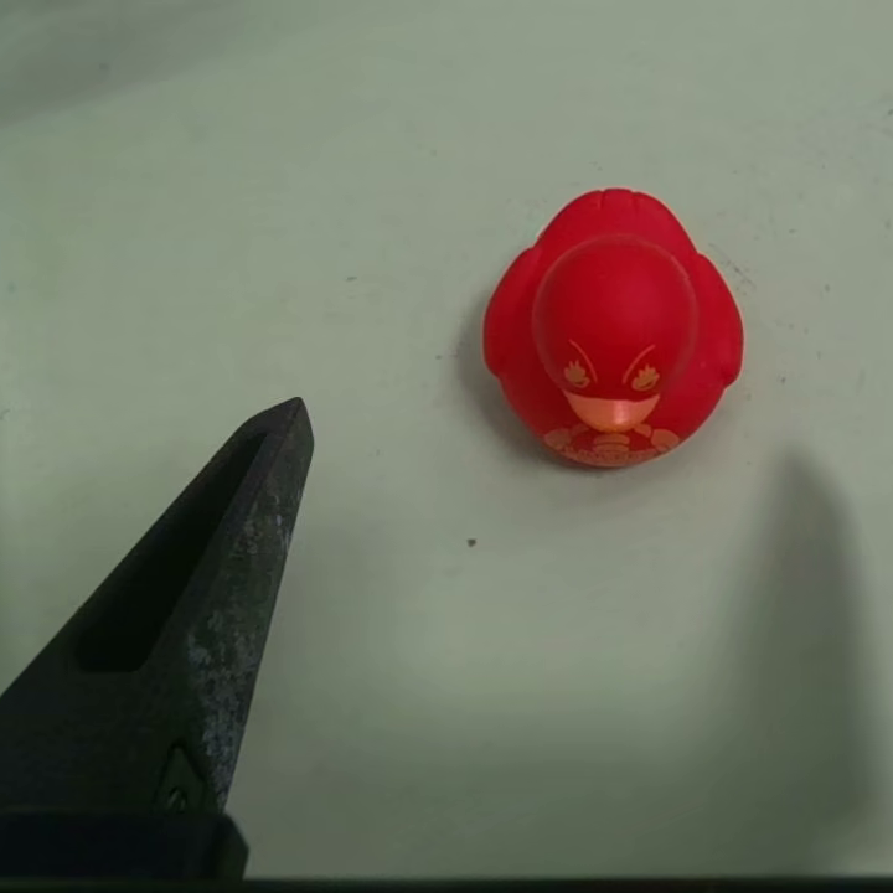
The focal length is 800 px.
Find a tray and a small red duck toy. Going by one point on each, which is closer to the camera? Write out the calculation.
Tray: pixel (629, 671), depth ≈ 13.7 cm
Small red duck toy: pixel (613, 324), depth ≈ 11.7 cm
Comparison: 11.7 < 13.7
Answer: small red duck toy
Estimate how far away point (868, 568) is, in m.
0.14
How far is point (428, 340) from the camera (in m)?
0.17
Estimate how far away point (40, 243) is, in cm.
18.0
